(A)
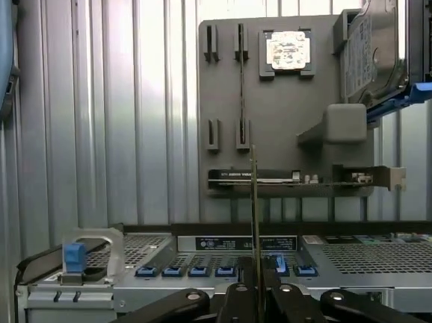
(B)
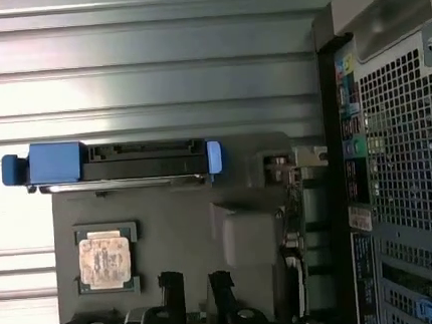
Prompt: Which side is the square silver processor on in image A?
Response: right

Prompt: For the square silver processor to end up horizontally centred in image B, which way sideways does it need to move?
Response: right

